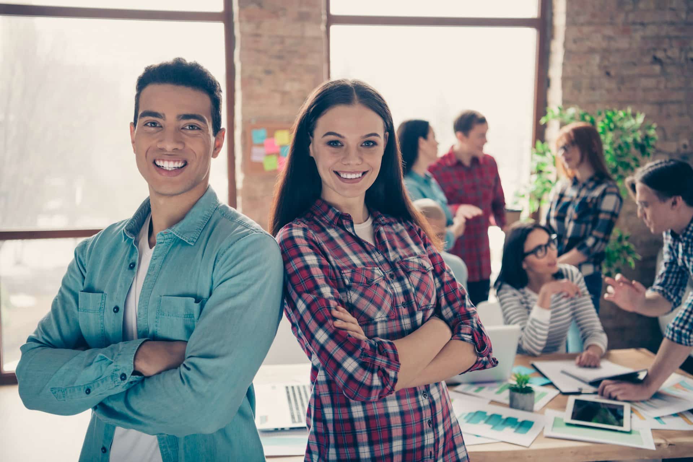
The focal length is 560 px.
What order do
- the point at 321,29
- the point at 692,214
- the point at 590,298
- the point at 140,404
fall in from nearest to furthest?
the point at 140,404 < the point at 692,214 < the point at 590,298 < the point at 321,29

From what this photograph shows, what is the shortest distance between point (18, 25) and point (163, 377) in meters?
3.80

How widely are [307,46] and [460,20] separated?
1324mm

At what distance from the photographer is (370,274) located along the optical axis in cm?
136

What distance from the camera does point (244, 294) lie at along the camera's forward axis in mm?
1165

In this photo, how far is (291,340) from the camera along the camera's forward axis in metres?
2.34

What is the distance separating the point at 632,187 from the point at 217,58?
299 cm

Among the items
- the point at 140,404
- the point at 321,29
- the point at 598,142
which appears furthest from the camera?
the point at 321,29

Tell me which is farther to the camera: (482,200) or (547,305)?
(482,200)

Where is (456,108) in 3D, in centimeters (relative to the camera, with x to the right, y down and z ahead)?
(92, -102, 462)

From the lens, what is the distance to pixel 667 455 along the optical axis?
1.60 metres

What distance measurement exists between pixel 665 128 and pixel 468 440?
3747 millimetres

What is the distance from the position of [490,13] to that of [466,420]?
371 centimetres

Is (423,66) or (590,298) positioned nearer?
(590,298)

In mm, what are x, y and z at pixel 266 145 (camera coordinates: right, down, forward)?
(-579, -624, 4043)

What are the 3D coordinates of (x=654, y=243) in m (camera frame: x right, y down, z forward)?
(2.44, 0.10, 4.41)

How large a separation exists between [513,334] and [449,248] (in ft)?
4.45

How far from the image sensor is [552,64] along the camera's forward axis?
4.42 metres

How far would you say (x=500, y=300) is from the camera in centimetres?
271

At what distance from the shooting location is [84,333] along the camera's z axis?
129cm

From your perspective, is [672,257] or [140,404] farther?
[672,257]

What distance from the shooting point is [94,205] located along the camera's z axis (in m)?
4.14

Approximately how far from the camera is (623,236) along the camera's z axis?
399cm
